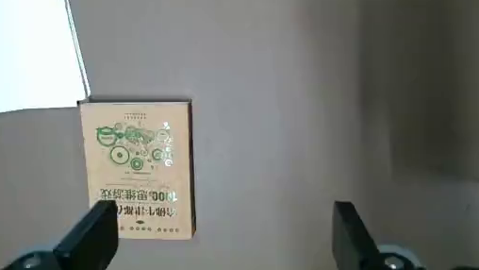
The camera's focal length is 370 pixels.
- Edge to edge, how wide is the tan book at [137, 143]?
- approx. 0.176 m
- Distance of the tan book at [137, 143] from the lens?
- approx. 0.585 m
